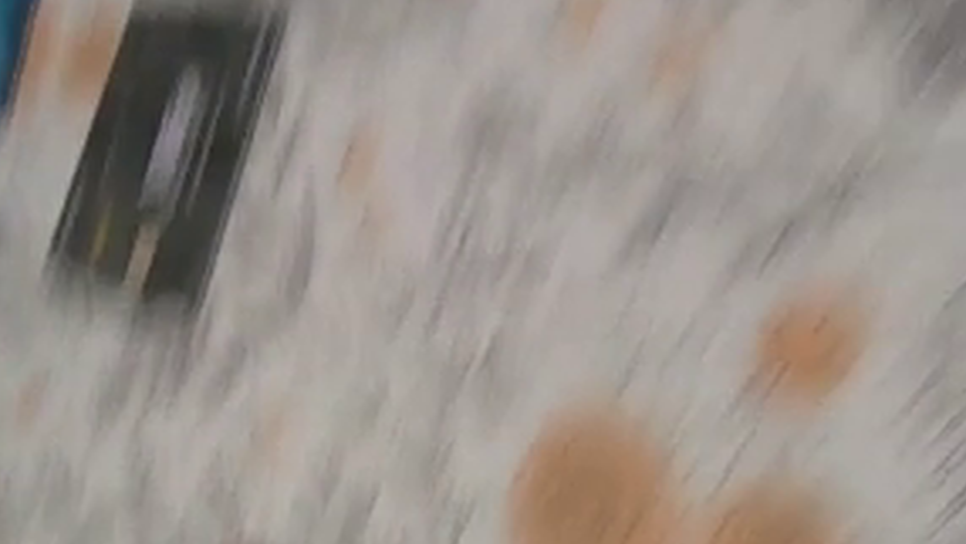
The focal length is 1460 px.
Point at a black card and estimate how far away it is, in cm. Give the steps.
Pixel: (153, 187)
Edge pixels: (120, 293), (212, 7)
Size in pixels = √((212 − 120)² + (293 − 7)²) = 300 px
Actual size ≈ 8.0 cm
Depth = focal length × actual size ÷ size in pixels = 1460 × 8.0 ÷ 300 = 38.9 cm
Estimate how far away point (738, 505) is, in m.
0.265
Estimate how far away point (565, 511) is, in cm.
28.7
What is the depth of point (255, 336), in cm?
35.1
